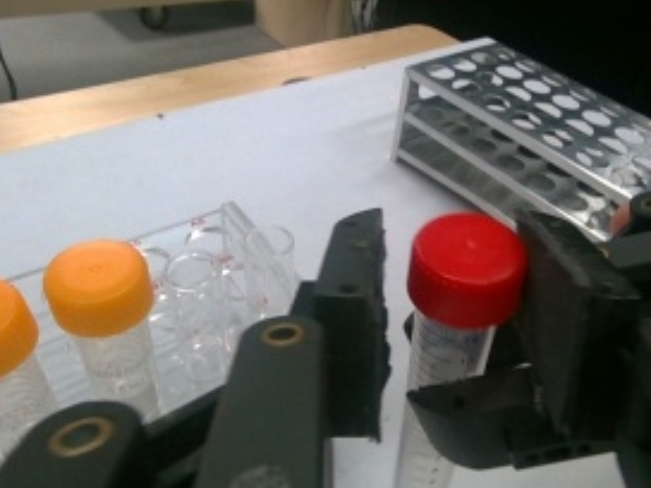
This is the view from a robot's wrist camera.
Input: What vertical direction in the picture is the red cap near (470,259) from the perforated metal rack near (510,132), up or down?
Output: down
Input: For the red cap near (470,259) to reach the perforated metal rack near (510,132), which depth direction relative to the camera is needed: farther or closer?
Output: farther
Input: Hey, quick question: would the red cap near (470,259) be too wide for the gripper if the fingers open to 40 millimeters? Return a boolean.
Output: false
